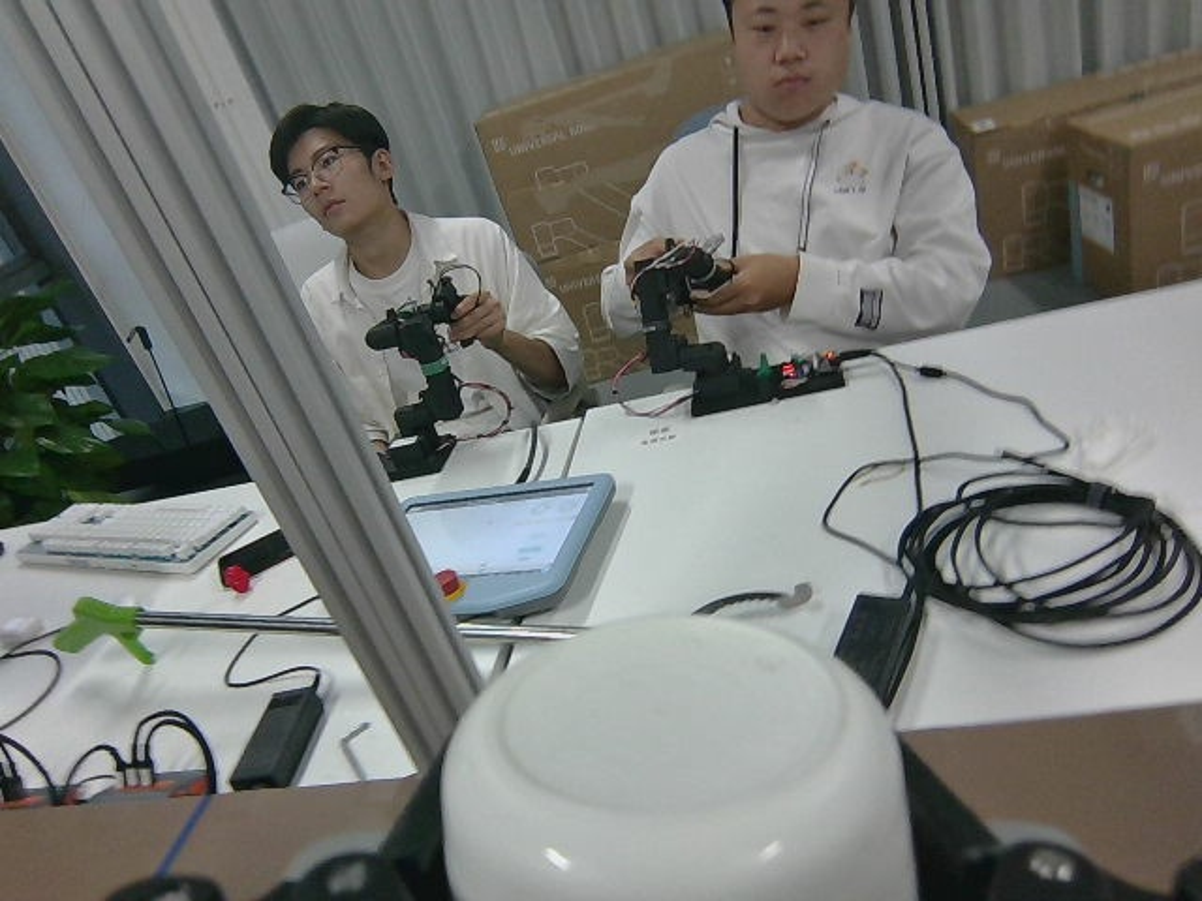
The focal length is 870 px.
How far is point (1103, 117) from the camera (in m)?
2.448
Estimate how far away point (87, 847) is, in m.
0.672
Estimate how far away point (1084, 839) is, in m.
0.458
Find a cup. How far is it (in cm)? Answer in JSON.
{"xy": [675, 770], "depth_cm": 11.6}
